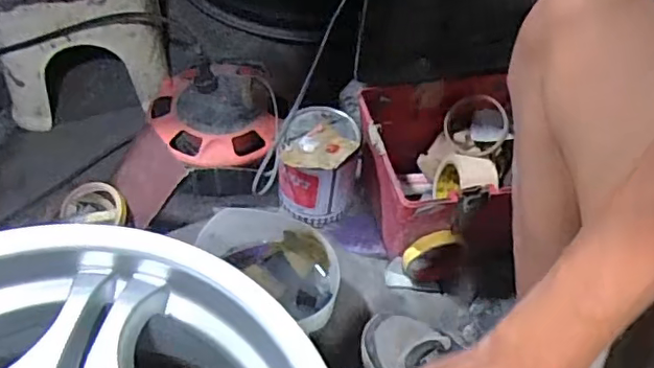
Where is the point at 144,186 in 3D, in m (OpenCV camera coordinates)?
(-0.231, 0.003, 0.758)

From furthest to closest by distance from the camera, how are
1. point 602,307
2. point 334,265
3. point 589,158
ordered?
point 334,265, point 589,158, point 602,307

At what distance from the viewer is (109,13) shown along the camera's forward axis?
79.1 centimetres

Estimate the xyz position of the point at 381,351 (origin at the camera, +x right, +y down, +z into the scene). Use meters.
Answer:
(0.061, 0.186, 0.664)

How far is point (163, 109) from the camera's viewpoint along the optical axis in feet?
2.783

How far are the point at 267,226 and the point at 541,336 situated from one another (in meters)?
0.428

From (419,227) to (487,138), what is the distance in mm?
181

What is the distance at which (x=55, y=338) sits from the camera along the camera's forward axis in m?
0.483

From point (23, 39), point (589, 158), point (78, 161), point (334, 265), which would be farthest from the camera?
point (78, 161)

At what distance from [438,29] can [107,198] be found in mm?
477

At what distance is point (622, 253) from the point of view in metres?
0.339

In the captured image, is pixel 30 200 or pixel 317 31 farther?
pixel 317 31

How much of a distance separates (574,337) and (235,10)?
2.830 feet

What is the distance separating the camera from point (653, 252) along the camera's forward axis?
0.332 metres

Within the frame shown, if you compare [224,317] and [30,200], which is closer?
[224,317]

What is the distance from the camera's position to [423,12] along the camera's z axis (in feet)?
2.318

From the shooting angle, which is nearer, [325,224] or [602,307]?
[602,307]

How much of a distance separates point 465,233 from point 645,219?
42.7 cm

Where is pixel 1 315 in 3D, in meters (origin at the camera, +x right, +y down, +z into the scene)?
(-0.283, 0.114, 0.519)

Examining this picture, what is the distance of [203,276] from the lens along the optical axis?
500 mm

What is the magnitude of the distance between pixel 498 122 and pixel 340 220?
258 mm

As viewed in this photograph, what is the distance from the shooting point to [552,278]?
36.4cm

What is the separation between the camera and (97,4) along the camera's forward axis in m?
0.777
